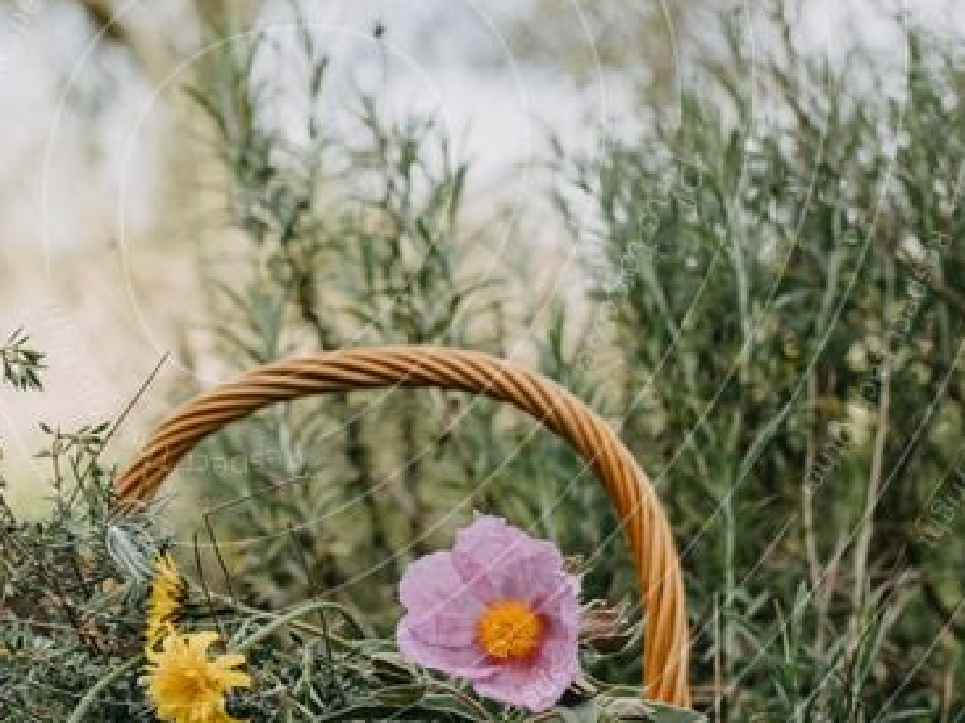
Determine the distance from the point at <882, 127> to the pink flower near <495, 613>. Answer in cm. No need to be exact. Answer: Around 38 centimeters, point to point.
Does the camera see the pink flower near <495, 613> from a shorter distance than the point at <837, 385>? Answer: Yes.
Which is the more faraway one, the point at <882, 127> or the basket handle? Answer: The point at <882, 127> is the more distant one.
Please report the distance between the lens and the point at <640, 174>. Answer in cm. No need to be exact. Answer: 136 centimeters or so.
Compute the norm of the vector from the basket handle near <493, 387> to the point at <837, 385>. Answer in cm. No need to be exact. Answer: I get 24 centimeters.
